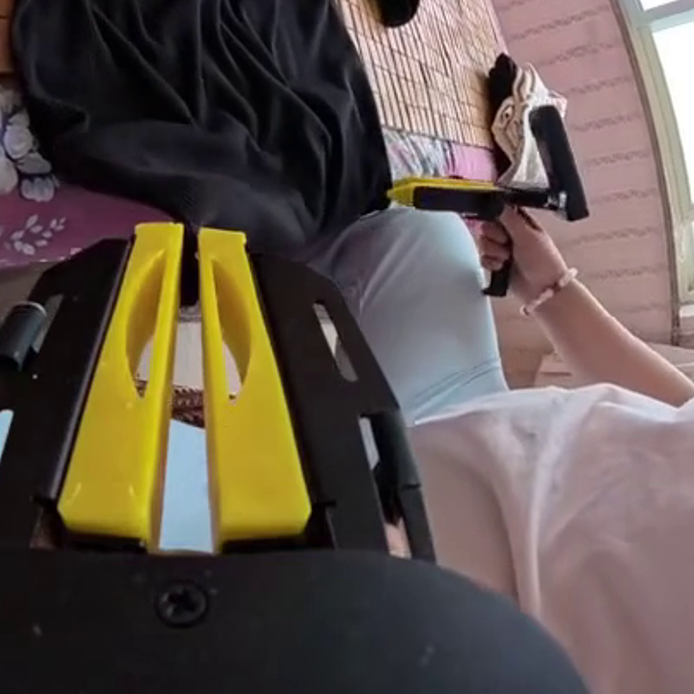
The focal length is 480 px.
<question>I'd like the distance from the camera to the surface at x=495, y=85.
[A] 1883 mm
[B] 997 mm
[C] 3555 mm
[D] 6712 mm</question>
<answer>B</answer>
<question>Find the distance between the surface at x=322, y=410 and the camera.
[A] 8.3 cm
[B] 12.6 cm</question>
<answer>A</answer>
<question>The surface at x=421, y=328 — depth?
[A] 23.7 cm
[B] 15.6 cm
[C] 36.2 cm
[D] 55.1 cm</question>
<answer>D</answer>
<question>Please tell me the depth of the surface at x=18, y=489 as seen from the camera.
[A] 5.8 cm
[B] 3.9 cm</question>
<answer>A</answer>
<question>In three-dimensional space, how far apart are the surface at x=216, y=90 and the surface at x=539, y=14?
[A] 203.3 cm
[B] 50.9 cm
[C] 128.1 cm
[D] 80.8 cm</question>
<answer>A</answer>
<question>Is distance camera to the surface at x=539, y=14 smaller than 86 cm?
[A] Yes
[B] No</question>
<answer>B</answer>
